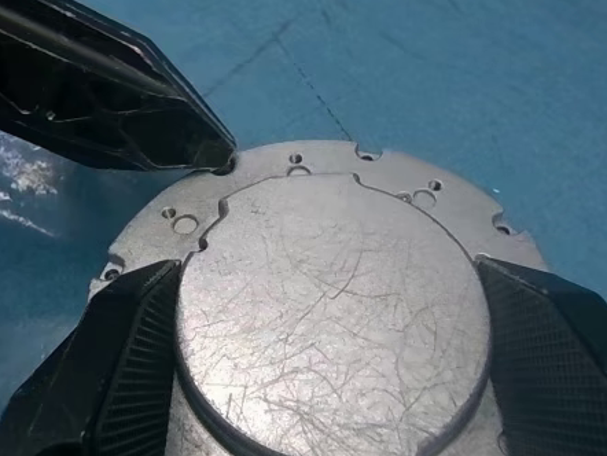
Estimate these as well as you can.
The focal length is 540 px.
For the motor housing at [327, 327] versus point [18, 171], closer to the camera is the motor housing at [327, 327].
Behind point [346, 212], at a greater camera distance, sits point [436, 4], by 12.7 cm.
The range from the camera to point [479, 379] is 9.2 cm.
